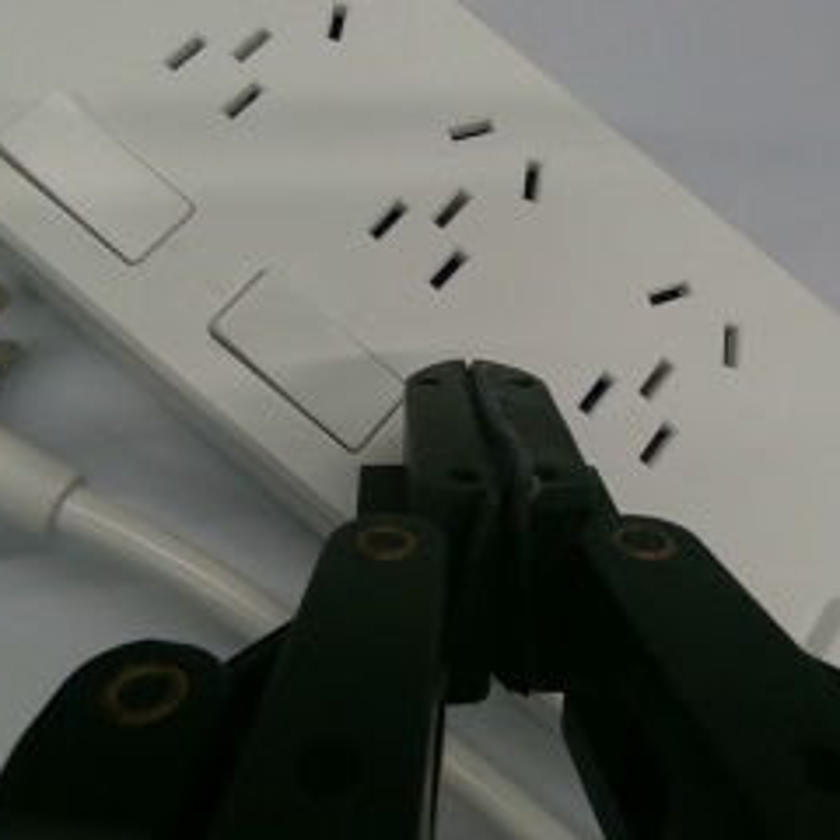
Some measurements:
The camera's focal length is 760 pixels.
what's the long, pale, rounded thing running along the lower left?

it's a white cable.

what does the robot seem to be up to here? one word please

switching

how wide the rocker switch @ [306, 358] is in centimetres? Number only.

1.3

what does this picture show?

a dark robot gripper is held over a white strip with slots and rectangular switches, with a pale cable next to it on a light surface.

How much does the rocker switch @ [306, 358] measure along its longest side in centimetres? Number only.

2.8

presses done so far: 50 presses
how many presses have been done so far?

50 presses

